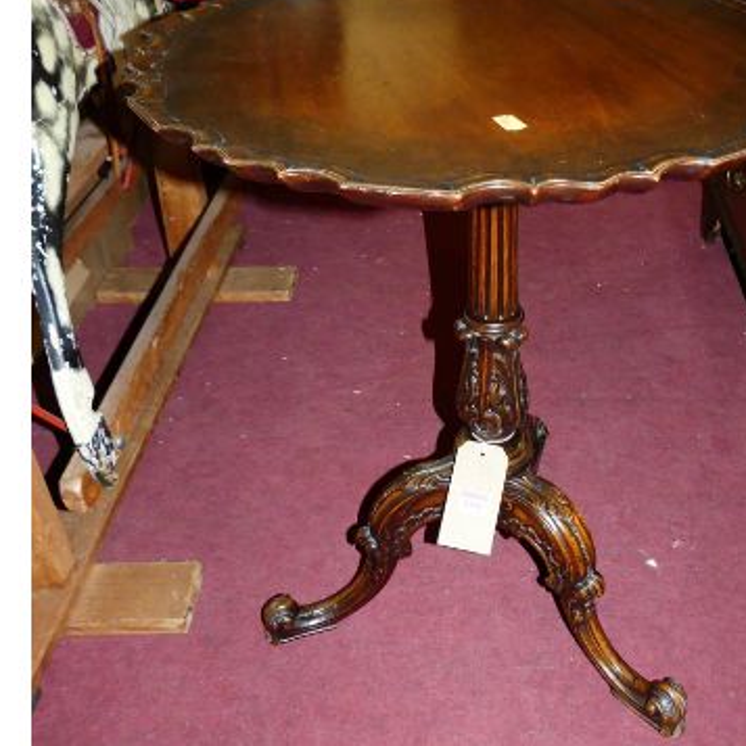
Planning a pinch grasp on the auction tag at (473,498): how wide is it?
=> 6 cm
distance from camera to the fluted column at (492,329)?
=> 153 cm
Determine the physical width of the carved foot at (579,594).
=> 6 cm
